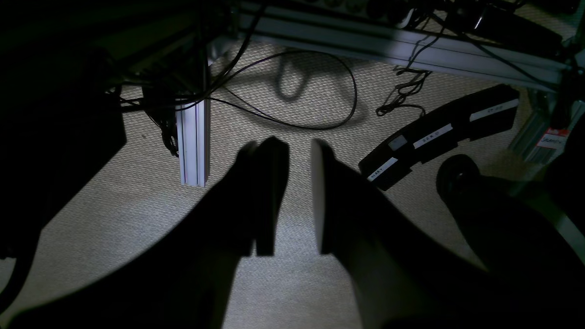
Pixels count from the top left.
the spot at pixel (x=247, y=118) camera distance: 24.9 inches
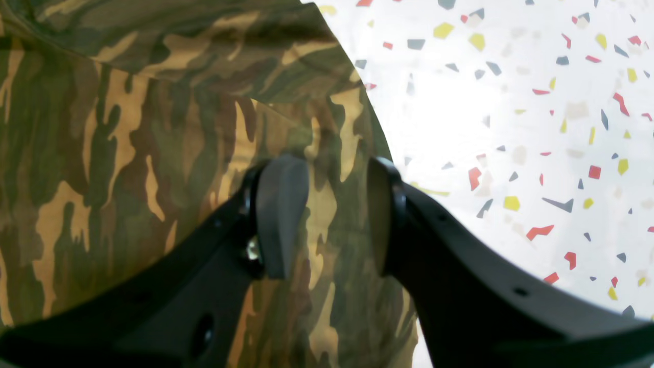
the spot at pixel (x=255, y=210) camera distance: 3.4 inches
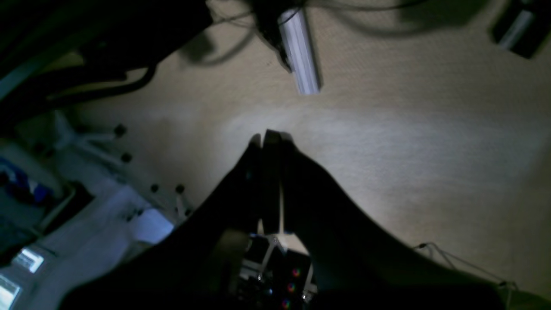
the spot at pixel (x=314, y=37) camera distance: 24.6 inches
